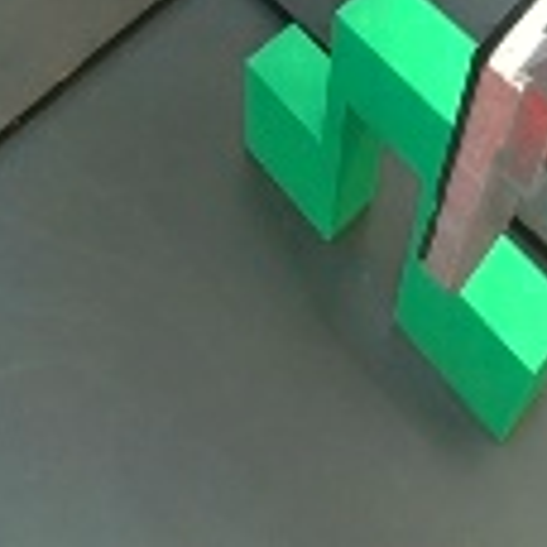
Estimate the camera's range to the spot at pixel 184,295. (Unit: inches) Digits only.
13.5
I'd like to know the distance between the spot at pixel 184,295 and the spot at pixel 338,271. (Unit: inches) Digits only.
2.8
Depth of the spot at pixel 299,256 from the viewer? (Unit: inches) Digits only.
13.9
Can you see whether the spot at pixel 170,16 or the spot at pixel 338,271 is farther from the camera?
spot at pixel 170,16
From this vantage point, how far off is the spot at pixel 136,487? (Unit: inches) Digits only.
11.9
